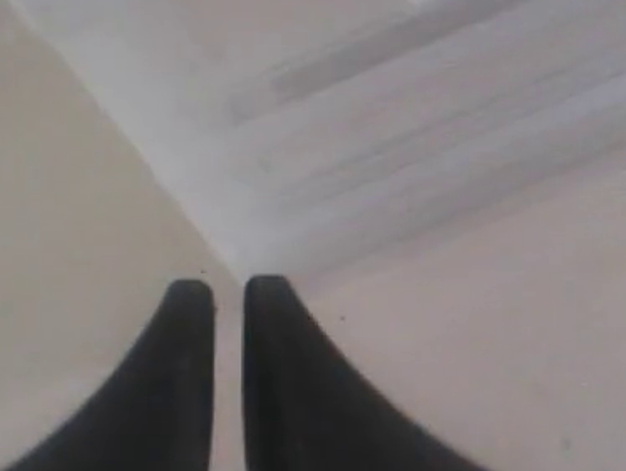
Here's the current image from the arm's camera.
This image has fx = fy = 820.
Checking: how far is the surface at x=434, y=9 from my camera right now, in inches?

About 8.5in from the camera.

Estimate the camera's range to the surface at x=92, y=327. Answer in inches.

It's about 14.4in away.

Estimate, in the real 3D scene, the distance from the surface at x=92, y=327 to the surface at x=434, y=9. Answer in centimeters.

The distance is about 22.2cm.

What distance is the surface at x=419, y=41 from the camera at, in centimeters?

The surface at x=419, y=41 sits about 22.8cm away.

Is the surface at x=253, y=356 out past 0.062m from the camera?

yes

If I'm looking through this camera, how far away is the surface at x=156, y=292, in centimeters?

It's about 36.7cm away.

